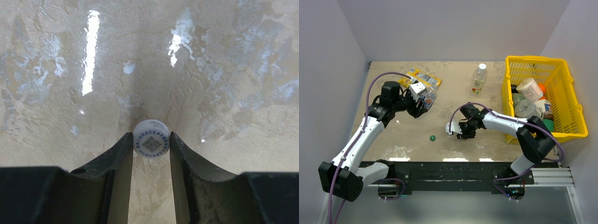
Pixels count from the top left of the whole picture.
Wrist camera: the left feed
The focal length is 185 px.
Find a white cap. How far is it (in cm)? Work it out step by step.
Pixel: (151, 143)
Endpoints: (151, 119), (151, 158)
Size in the image = 158 - 119 = 39 px
True size ~ 3.0 cm
Distance from the camera = focal length * true size / size in the image = 185 * 3.0 / 39 = 14.2 cm
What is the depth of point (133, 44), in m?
0.132
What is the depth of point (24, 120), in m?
0.149
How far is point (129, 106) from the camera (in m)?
0.150
